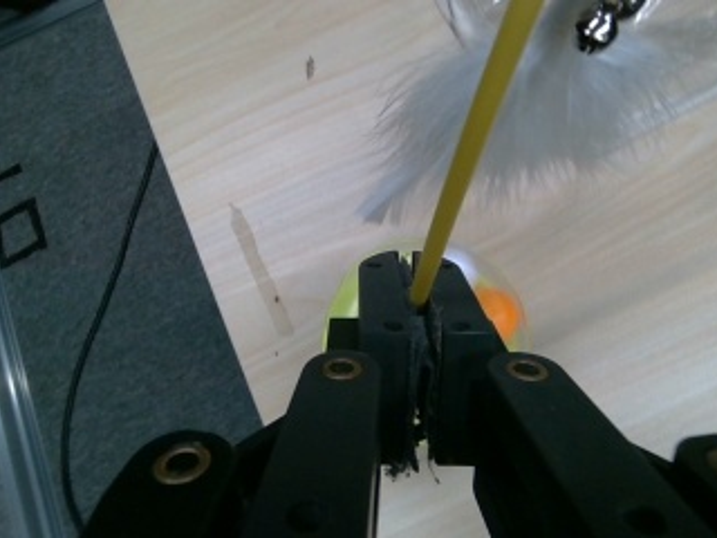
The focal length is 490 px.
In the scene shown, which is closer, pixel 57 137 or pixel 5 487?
pixel 5 487

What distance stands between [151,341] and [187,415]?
162 millimetres

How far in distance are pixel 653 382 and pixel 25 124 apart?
1.292 metres

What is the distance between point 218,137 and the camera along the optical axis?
316mm

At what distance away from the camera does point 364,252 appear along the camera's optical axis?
29.1 cm

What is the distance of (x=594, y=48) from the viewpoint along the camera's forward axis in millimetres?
282

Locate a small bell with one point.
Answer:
(599, 19)

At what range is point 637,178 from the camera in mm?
280

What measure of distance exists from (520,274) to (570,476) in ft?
0.780

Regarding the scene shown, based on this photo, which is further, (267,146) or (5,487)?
(5,487)

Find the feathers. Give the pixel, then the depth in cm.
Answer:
[561, 124], 28.8 cm

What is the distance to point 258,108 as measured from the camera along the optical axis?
316 millimetres

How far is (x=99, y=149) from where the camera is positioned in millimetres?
1058

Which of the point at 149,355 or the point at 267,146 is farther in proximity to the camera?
the point at 149,355

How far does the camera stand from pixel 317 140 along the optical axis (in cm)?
30.7

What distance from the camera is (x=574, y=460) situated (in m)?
0.054

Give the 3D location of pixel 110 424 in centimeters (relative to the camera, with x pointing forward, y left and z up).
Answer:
(93.7, 47.7, -30.0)

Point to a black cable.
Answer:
(88,341)

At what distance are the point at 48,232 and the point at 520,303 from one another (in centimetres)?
107.4

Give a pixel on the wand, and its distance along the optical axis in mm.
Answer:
(471, 144), 84 mm

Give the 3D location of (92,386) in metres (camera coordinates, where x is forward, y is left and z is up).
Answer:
(0.955, 0.521, -0.231)
